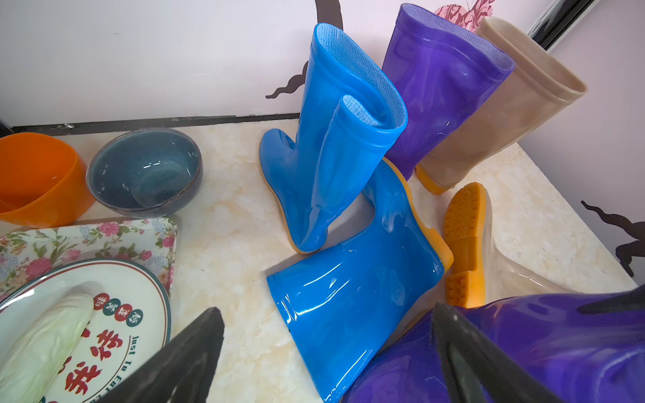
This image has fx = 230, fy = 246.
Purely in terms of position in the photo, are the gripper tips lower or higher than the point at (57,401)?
Higher
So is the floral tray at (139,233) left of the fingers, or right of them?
Left
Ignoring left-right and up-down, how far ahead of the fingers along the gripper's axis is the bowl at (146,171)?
27.9 centimeters
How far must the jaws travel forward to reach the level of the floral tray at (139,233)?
21.3 centimeters
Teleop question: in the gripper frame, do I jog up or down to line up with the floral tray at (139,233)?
Down
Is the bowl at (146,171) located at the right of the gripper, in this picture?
No
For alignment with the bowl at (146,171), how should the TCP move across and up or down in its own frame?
28.9 centimeters left; 4.8 centimeters down
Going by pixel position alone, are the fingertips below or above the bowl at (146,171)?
Below
